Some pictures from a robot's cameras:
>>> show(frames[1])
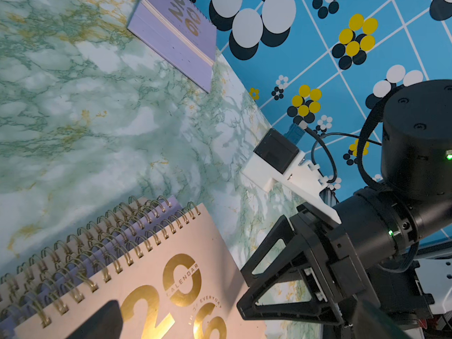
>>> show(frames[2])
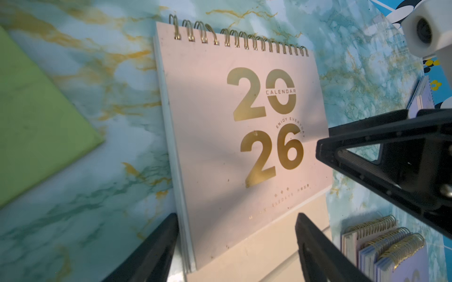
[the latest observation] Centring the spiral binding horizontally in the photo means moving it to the left.
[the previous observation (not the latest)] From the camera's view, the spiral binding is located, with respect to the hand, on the left.
